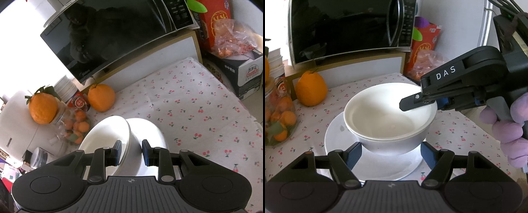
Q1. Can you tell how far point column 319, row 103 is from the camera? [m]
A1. Roughly 0.336 m.

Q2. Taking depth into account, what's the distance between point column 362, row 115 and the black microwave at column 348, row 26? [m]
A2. About 0.308 m apart.

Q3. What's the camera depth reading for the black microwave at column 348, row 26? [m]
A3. The black microwave at column 348, row 26 sits about 0.328 m away.

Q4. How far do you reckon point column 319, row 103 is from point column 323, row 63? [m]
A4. Somewhere around 0.151 m.

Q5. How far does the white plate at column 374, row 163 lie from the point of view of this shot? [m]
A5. I'd estimate 0.206 m.

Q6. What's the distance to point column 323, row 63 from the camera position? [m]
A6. Its depth is about 0.388 m.

